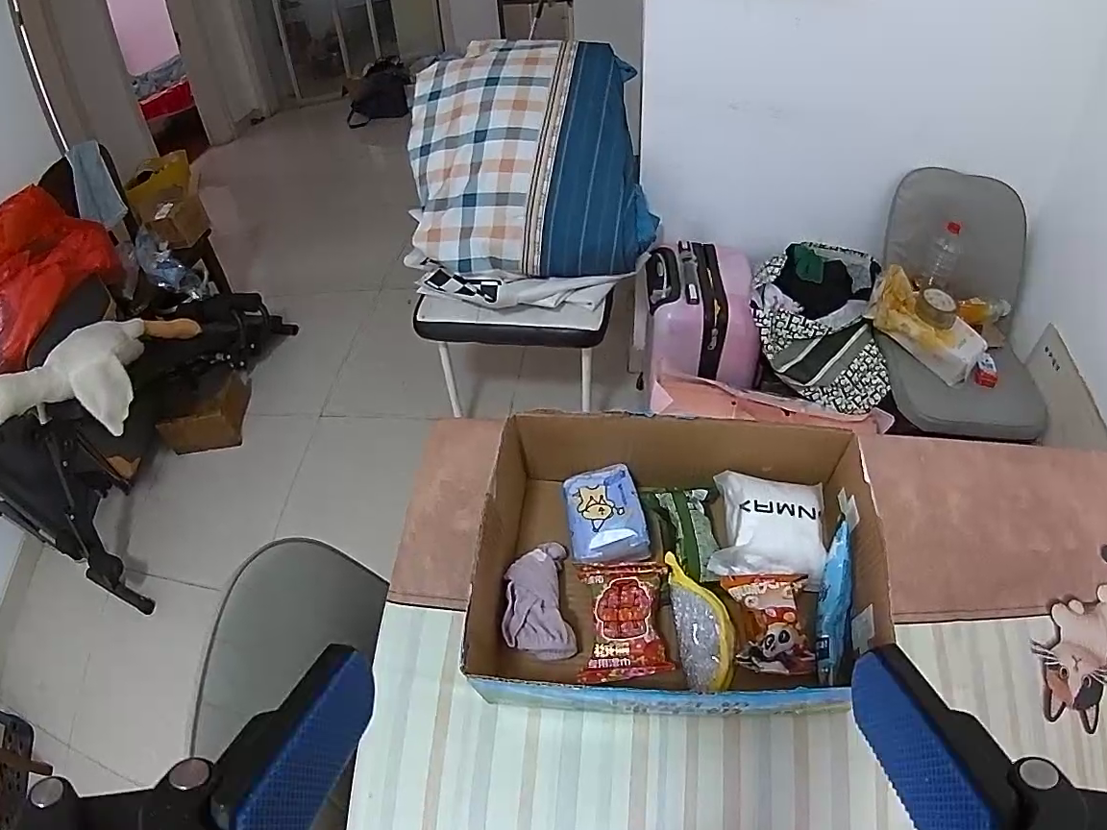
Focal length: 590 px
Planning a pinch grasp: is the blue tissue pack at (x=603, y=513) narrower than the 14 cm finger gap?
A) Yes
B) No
A
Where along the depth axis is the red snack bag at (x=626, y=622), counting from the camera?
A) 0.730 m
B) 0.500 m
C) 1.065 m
B
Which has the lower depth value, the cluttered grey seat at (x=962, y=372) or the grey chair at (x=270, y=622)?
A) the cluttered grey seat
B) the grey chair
B
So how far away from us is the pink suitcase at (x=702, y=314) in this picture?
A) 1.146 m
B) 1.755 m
A
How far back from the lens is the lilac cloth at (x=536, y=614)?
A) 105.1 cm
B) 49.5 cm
B
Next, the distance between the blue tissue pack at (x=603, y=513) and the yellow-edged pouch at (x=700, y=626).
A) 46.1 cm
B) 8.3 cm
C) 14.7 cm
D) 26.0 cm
C
